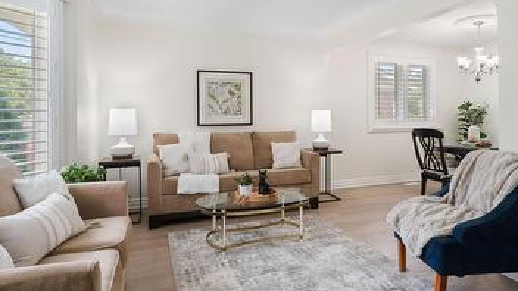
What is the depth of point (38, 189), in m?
1.946
